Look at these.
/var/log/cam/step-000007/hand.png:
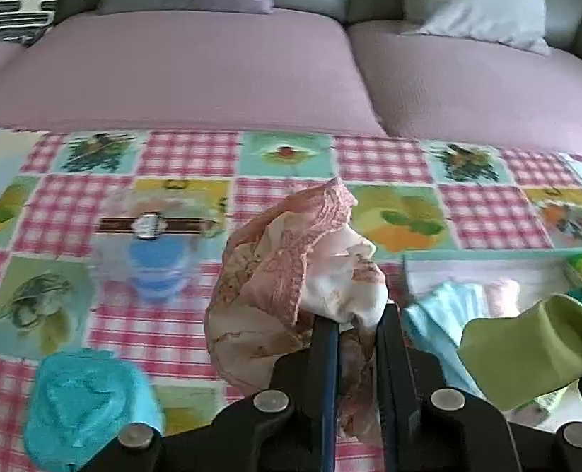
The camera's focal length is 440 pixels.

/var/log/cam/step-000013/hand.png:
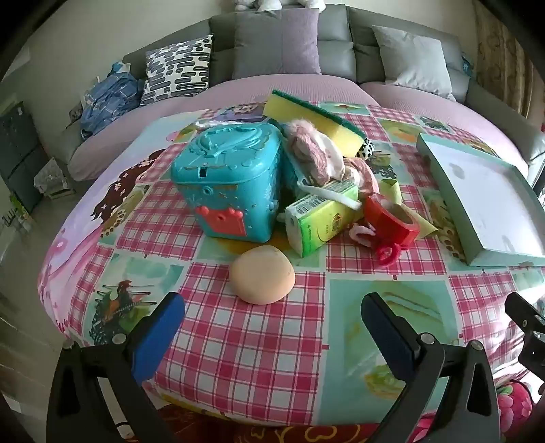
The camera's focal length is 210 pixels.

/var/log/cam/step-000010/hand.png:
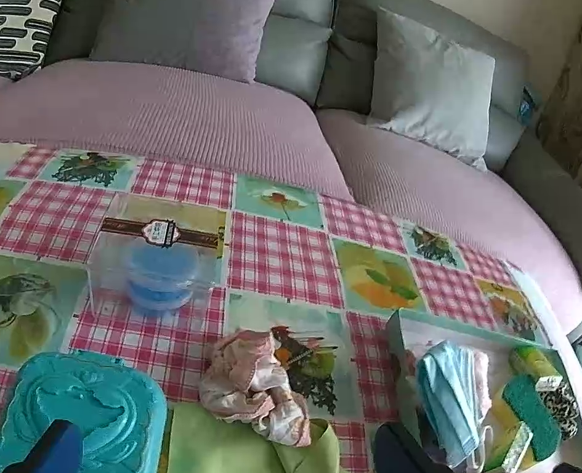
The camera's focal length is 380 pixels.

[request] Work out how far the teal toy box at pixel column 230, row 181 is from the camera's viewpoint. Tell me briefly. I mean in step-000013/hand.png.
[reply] The depth is 12.8 cm.
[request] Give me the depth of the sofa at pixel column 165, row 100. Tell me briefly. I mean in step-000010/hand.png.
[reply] 66.6 cm from the camera.
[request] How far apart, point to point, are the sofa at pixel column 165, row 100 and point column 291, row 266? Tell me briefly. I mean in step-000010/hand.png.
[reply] About 45.7 cm.
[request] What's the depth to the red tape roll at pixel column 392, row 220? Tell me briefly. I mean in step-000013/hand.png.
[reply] It's about 14.0 cm away.
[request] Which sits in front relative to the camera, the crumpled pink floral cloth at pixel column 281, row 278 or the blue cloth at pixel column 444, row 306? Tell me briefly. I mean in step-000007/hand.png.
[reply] The crumpled pink floral cloth sits closer.
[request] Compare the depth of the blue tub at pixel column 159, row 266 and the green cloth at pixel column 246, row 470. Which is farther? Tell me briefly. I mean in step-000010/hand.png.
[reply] The blue tub.
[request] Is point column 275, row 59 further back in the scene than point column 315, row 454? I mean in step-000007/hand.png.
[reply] Yes
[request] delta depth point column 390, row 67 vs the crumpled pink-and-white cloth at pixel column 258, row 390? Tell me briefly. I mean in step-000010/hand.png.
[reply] I'd say 70.2 cm.
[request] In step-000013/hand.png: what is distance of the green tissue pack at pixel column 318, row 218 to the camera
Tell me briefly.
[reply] Close to 15.0 cm.
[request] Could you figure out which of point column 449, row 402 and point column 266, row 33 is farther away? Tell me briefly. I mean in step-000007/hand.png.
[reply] point column 266, row 33
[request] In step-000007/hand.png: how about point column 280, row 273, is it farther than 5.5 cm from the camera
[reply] Yes
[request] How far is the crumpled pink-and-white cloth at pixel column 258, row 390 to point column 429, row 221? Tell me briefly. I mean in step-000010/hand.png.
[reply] Roughly 50.5 cm in a straight line.
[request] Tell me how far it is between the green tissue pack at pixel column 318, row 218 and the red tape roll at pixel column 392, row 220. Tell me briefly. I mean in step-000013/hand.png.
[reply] The distance is about 5.8 cm.
